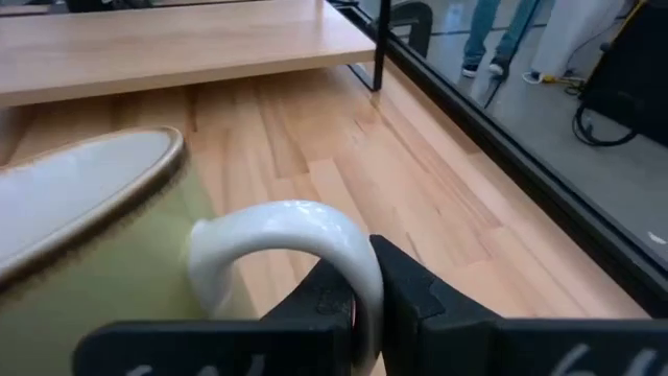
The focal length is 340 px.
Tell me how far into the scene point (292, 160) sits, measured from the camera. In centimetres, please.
~29 cm
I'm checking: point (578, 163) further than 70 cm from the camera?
Yes
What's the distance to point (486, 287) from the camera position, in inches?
~8 in
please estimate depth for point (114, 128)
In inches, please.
~12 in
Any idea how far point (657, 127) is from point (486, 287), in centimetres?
~226 cm
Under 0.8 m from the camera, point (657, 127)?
No
